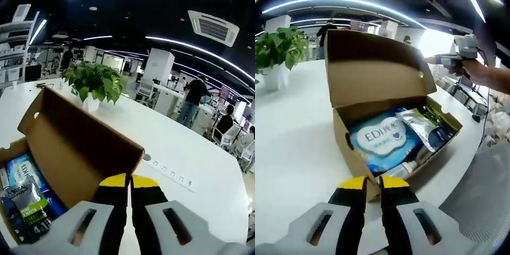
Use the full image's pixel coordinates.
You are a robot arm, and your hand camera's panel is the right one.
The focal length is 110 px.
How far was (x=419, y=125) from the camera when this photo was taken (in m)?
0.24

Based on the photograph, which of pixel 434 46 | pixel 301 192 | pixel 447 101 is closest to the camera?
pixel 301 192

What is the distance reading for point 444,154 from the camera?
0.29 m

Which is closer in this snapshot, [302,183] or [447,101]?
[302,183]

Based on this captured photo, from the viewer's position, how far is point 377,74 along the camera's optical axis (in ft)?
0.77

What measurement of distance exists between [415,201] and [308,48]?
66.5 cm

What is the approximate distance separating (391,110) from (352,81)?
0.12 meters

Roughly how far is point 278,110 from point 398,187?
0.41 meters

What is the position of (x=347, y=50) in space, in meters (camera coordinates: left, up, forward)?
(0.071, 0.162, 0.187)

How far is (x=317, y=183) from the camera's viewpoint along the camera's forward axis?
16.1 centimetres

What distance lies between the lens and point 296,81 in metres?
0.41

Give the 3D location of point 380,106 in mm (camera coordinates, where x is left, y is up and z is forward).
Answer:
(4, 47, 250)

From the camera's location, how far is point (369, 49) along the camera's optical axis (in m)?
0.21

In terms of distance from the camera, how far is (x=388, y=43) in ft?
0.75

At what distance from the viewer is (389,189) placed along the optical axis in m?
0.08

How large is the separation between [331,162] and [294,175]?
0.09 metres

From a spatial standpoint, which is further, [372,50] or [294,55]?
[294,55]
